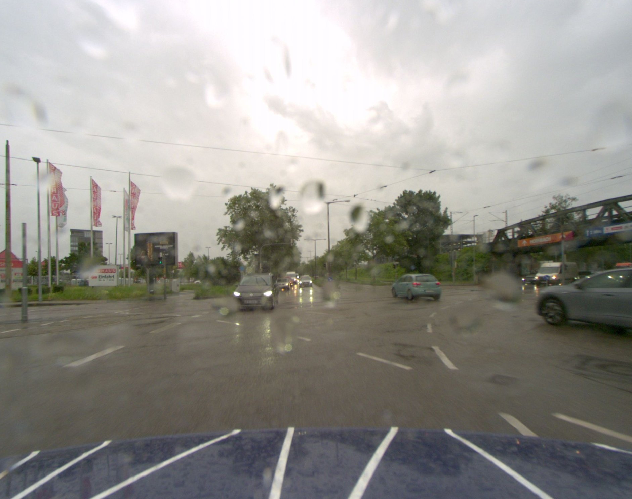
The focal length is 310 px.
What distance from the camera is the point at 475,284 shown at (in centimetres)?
4832

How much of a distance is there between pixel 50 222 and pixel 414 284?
98.9 feet

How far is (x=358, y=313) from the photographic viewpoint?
12.3m

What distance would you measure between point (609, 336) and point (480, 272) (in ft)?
148

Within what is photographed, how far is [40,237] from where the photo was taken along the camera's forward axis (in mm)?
17488

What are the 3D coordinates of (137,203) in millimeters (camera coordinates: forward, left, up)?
(30366, 18276, 4628)

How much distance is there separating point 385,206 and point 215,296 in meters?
50.0

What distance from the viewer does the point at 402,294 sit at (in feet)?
61.4

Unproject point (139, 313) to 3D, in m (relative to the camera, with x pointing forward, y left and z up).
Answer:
(12.96, 7.99, -2.87)

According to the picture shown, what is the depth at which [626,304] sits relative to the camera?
7.13 m

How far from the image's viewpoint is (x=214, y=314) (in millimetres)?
12258

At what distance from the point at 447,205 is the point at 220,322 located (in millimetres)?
61010

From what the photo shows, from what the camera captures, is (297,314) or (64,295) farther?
(64,295)

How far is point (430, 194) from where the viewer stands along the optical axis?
5795cm

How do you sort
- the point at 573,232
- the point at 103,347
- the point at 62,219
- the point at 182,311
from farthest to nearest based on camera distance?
1. the point at 573,232
2. the point at 62,219
3. the point at 182,311
4. the point at 103,347

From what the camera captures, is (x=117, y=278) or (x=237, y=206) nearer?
(x=117, y=278)

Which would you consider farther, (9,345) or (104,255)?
(104,255)

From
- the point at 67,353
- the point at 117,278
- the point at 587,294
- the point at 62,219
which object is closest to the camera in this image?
the point at 67,353

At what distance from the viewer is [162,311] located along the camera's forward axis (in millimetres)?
13495

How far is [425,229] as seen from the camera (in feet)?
185

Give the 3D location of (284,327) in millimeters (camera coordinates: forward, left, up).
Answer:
(9104, 997, -2378)

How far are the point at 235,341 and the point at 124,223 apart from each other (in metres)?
34.1

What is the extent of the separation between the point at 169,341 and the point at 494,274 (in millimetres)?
54709
